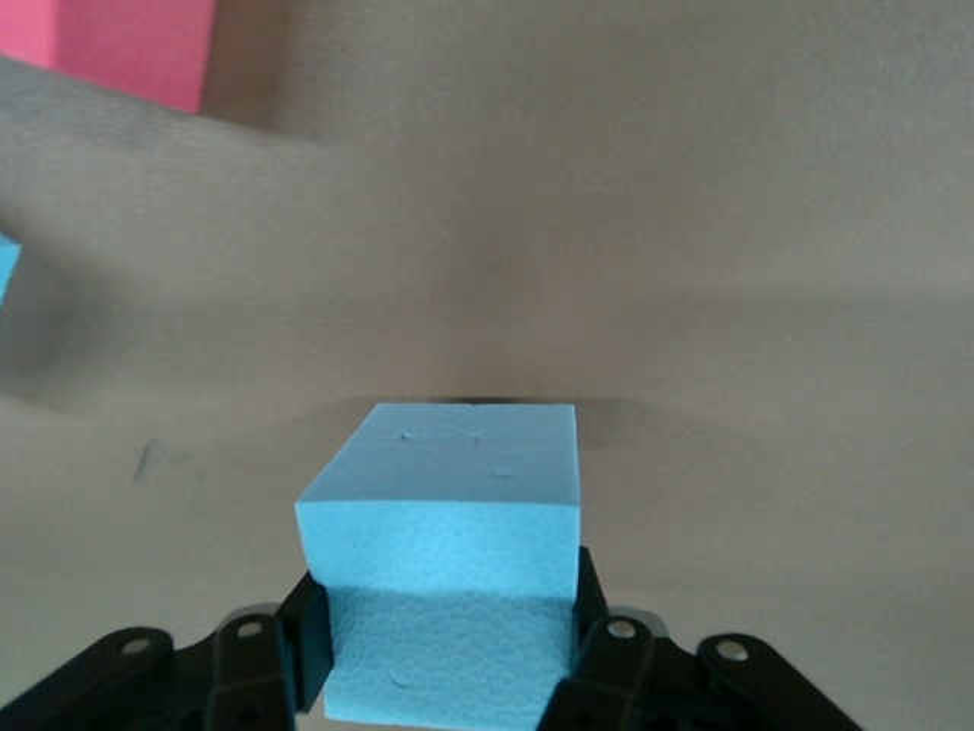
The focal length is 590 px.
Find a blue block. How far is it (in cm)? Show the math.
Pixel: (442, 521)
Opposite edges: (307, 565), (576, 568)
Size in the image = √((576 − 307)² + (568 − 565)²) = 269 px
Actual size ≈ 5.8 cm
Depth = focal length × actual size / size in the image = 590 × 5.8 / 269 = 12.7 cm
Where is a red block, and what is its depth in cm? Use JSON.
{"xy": [143, 49], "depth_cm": 15.2}
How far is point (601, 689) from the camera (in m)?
0.090
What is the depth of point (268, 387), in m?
0.208
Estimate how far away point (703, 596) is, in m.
0.218
